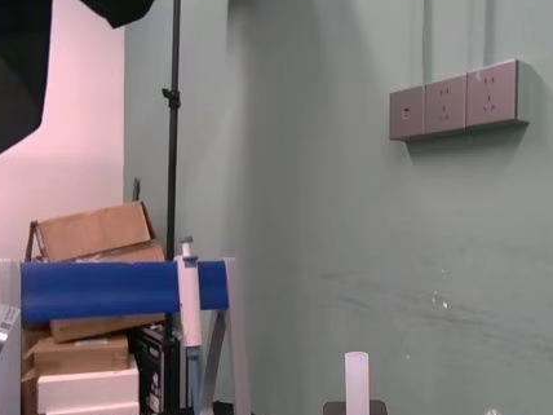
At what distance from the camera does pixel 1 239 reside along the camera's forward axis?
8.051 ft

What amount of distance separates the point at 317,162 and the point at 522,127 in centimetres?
52.4

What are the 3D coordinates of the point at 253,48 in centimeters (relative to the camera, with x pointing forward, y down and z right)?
(145.1, -44.1, -6.0)

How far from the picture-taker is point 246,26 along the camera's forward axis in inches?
59.08

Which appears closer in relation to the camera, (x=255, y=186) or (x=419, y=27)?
(x=419, y=27)

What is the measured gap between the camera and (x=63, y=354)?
172.3 centimetres

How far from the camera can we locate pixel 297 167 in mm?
1245

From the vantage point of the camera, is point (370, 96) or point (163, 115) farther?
point (163, 115)

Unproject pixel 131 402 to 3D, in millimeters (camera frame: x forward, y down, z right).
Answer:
(1707, 652, -482)

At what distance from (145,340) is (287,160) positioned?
96.7cm

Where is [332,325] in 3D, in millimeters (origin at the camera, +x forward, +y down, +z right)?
(1110, 261, 125)

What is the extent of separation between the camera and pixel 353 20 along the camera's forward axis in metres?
1.071

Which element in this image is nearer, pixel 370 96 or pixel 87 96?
pixel 370 96

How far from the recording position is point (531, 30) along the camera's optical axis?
2.353 feet

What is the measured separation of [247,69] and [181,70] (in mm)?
544

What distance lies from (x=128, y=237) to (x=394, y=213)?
1183 mm

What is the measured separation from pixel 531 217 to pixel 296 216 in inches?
24.73

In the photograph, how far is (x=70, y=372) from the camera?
5.633 ft

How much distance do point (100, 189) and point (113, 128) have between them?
12.39 inches

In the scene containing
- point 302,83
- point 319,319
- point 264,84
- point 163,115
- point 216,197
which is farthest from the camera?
point 163,115

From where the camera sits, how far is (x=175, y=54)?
1.218 m

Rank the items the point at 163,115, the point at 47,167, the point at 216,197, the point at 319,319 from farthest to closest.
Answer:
the point at 47,167, the point at 163,115, the point at 216,197, the point at 319,319

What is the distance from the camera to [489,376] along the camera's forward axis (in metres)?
0.757
